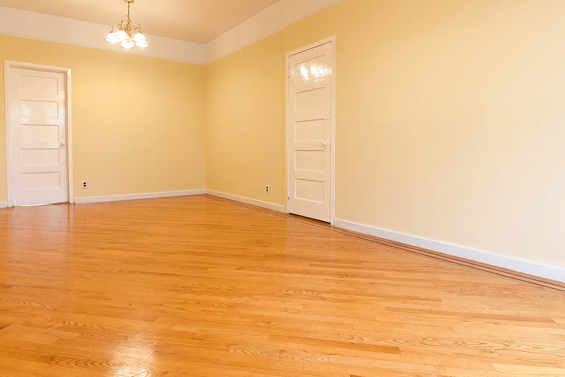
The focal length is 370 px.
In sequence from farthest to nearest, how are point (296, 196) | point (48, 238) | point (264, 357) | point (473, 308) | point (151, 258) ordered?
point (296, 196) → point (48, 238) → point (151, 258) → point (473, 308) → point (264, 357)

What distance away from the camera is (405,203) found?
359cm

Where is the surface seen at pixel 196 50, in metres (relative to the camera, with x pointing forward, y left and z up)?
(7.16, 1.67, 2.68)

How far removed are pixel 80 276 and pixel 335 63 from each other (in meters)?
3.35

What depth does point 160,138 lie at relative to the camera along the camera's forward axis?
693 centimetres

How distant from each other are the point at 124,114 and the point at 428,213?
5.38m

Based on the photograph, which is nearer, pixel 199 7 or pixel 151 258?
pixel 151 258

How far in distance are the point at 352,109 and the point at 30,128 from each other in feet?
16.5

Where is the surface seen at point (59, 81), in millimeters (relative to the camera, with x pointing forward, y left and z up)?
(5956, 3614, 1733)

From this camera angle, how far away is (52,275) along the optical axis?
2.63 m

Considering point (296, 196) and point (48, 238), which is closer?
point (48, 238)

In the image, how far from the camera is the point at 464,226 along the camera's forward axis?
10.2ft

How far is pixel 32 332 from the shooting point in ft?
5.84

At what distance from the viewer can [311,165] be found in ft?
15.8

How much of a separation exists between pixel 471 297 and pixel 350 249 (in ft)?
4.07

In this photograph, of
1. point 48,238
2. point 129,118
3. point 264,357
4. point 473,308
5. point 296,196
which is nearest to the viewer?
point 264,357

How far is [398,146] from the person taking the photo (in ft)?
11.9

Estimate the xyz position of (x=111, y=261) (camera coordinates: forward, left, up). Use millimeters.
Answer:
(2992, 1373, -587)

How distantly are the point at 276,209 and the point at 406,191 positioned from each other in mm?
2315

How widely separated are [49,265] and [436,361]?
9.06 ft

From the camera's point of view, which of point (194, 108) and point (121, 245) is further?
point (194, 108)

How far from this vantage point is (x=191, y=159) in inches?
289

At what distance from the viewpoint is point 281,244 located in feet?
11.8
